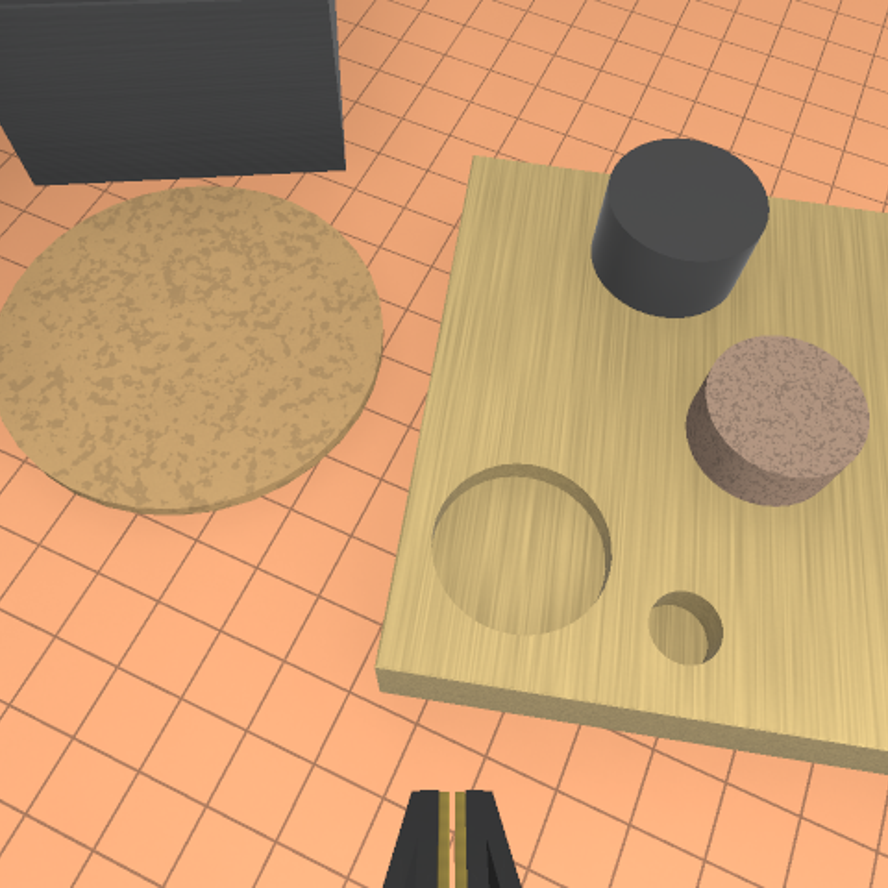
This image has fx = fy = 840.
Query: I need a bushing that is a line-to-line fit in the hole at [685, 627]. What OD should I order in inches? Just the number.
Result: 0.6
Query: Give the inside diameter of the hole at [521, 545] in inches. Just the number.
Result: 1.4
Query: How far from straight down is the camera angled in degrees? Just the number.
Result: 27
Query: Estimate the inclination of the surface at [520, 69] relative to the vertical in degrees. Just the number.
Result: 90
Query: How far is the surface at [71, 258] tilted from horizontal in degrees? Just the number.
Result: 0
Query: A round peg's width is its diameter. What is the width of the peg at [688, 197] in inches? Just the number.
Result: 1.4
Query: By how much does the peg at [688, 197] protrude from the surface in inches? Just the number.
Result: 0.8
